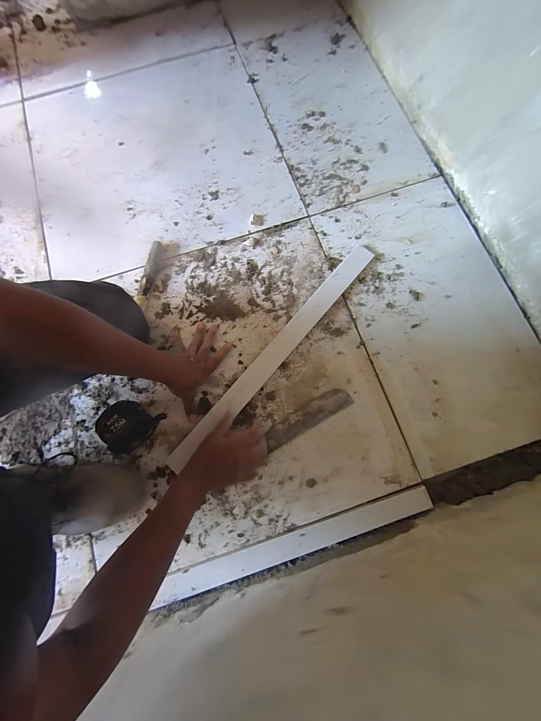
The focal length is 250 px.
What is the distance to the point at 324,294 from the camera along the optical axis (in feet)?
1.722

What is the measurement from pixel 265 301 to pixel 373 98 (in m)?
0.647

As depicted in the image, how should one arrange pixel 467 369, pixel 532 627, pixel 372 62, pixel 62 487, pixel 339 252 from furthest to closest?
pixel 372 62, pixel 339 252, pixel 467 369, pixel 62 487, pixel 532 627

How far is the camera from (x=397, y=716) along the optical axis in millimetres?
187

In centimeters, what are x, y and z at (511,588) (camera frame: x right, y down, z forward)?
(24.9, 23.6, 25.6)

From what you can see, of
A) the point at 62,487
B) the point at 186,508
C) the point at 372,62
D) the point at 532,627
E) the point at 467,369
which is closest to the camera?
the point at 532,627

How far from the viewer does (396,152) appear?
618 millimetres

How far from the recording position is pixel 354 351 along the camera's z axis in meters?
0.513

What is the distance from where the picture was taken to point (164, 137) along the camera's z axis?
66.3 centimetres

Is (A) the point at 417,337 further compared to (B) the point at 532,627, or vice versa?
(A) the point at 417,337

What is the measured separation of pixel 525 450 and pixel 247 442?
0.544 metres

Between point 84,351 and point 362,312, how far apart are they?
19.49 inches

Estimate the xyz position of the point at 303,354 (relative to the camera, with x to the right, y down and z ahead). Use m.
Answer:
(0.069, -0.012, 0.514)

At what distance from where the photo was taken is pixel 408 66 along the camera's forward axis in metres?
0.594

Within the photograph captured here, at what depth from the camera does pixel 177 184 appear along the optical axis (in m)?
0.618

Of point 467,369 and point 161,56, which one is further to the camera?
point 161,56

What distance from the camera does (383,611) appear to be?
28.1cm

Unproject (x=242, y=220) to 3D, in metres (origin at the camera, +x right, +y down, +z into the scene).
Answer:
(-0.067, -0.334, 0.589)

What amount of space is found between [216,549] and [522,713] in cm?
39.8

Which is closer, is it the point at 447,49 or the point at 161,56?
the point at 447,49

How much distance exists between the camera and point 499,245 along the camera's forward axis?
52.7 centimetres

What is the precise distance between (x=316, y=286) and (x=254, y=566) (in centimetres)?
55.2

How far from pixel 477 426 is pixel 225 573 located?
53.6cm
